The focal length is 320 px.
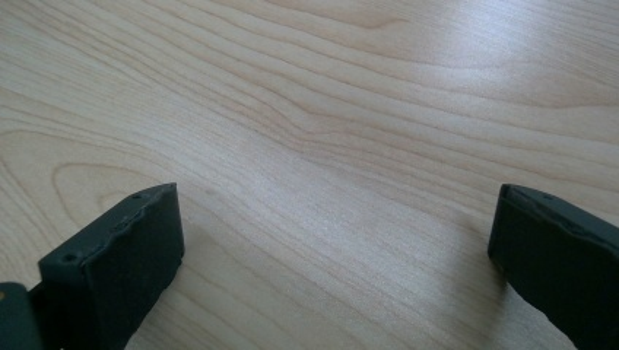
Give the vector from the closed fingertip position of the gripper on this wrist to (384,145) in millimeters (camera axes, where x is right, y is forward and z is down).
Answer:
(18, 1, -17)

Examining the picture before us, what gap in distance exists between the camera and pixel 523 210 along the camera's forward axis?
7.2cm

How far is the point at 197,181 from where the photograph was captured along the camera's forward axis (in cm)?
10.6

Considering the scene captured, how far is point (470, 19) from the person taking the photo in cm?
14.3

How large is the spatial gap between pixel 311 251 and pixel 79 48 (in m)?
0.132

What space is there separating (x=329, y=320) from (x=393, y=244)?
29 mm

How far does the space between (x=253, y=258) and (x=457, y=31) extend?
0.130m

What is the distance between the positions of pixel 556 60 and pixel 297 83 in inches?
4.30

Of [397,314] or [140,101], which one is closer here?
[397,314]

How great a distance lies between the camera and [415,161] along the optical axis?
0.361ft

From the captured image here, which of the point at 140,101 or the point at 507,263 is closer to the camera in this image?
the point at 507,263

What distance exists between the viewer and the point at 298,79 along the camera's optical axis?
0.416 ft

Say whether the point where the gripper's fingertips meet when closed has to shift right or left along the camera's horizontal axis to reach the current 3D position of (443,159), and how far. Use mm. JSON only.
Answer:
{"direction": "right", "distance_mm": 38}

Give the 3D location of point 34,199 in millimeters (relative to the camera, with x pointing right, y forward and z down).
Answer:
(-90, 103, 8)

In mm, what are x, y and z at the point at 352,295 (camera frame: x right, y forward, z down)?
(12, 90, 34)

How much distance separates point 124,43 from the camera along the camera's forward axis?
0.448 feet

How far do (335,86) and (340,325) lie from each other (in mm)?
85

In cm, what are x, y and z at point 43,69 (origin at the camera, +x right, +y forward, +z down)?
(-10.9, 13.0, -4.3)

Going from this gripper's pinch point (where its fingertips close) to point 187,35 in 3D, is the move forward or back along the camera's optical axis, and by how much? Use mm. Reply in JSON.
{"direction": "forward", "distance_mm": 26}

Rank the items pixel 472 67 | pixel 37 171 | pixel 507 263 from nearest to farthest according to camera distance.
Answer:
pixel 507 263
pixel 37 171
pixel 472 67

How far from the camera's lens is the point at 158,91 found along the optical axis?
0.124 metres

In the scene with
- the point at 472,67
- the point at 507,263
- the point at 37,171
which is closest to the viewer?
the point at 507,263

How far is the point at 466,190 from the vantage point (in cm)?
10.5

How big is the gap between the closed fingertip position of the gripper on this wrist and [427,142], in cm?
3.8

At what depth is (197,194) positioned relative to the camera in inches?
4.10

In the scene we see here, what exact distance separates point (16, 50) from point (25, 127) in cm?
4.5

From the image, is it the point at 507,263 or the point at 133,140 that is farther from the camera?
the point at 133,140
